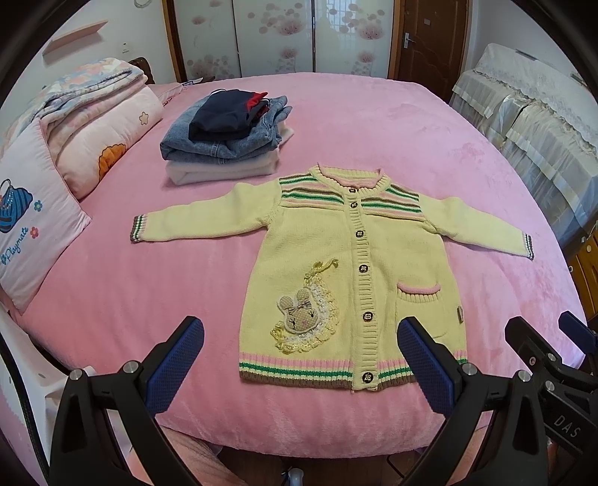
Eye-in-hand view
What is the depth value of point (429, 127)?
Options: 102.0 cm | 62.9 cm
62.9 cm

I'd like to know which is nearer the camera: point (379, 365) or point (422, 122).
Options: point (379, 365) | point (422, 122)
point (379, 365)

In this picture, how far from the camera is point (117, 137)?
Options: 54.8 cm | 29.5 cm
54.8 cm

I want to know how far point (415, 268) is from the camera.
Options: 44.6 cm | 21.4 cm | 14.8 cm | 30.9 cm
30.9 cm

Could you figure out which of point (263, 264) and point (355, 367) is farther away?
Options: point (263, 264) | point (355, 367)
point (263, 264)

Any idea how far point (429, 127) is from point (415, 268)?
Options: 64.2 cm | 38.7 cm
64.2 cm

